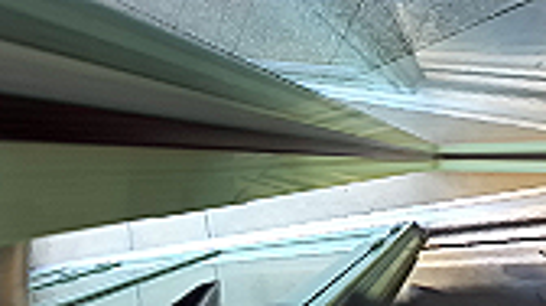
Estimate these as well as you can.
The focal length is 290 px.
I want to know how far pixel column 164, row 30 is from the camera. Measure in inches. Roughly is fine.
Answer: 6
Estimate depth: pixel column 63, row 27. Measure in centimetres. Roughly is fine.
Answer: 11
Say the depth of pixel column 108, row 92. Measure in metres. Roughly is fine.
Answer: 0.12
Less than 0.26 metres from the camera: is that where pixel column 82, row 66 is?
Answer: Yes
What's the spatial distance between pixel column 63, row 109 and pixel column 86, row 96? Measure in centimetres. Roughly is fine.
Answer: 1
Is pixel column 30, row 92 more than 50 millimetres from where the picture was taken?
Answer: Yes
